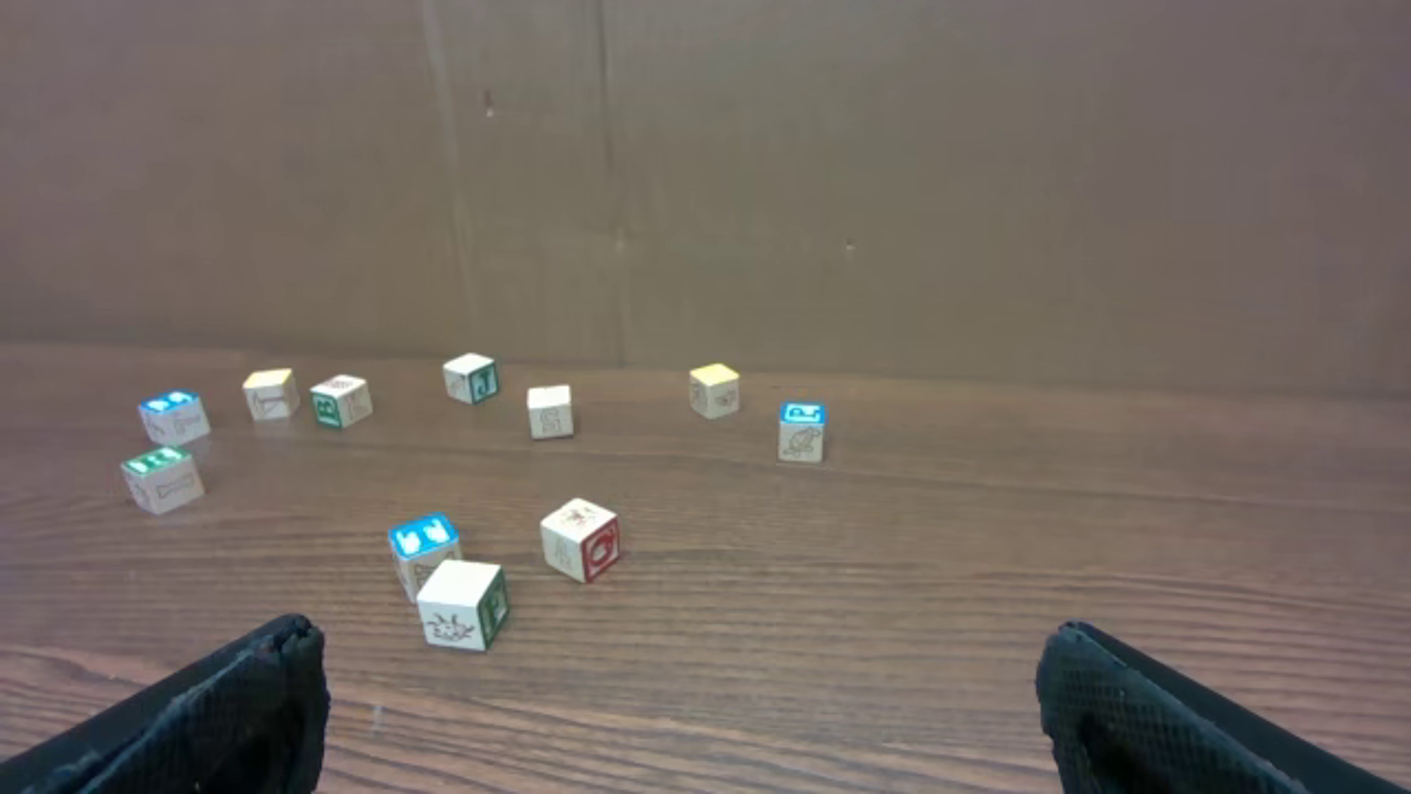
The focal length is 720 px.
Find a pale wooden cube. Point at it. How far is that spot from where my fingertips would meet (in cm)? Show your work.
Where the fingertips would meet: at (697, 657), depth ≈ 9.5 cm
Pale wooden cube: at (464, 598), depth ≈ 33.3 cm
Ahead = object depth - fingertip depth = 33.3 - 9.5 = 23.8 cm
Right of the fingertips ≈ -11.0 cm
Down from the fingertips ≈ 6.1 cm
Distance = √(ahead² + right² + down²) = √(23.8² + (-11.0)² + 6.1²) = 26.9 cm
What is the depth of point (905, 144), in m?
0.543
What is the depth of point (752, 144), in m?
0.560
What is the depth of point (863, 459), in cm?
49.7
